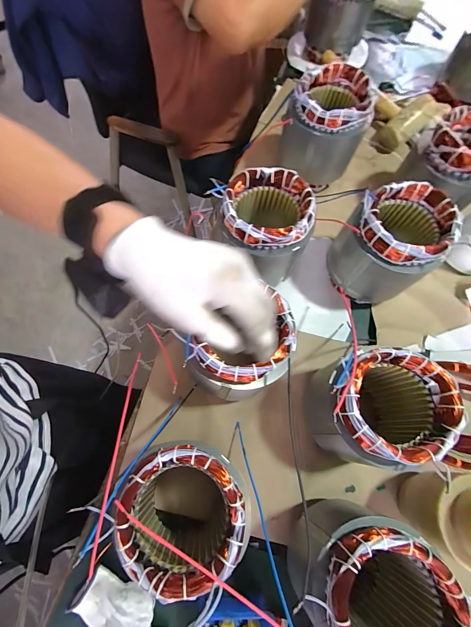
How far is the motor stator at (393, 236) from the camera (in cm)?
47.3
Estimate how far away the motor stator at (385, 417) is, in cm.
40.4
